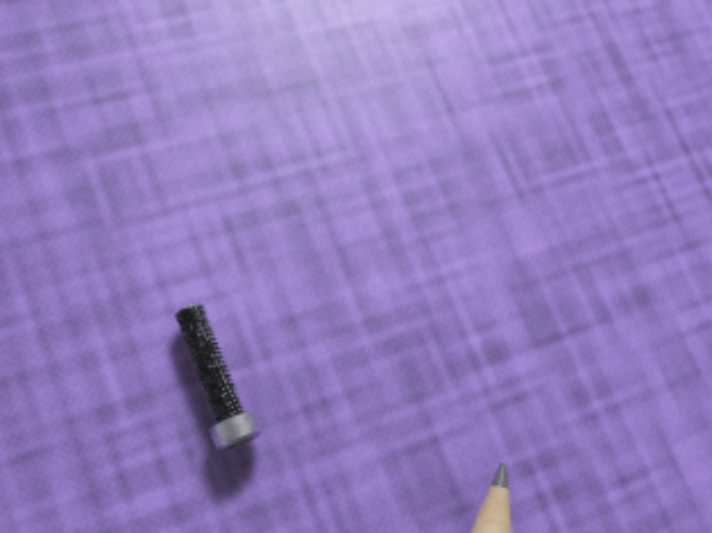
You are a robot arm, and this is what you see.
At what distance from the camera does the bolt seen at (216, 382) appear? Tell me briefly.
21.3 cm, roughly.
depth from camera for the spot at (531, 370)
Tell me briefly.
Roughly 24.0 cm from the viewpoint.
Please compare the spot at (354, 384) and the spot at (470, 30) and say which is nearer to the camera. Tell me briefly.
The spot at (354, 384) is closer to the camera.
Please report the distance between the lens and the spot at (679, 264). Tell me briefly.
Its depth is about 26.0 cm.
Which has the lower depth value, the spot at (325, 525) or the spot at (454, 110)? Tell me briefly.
The spot at (325, 525) is closer.
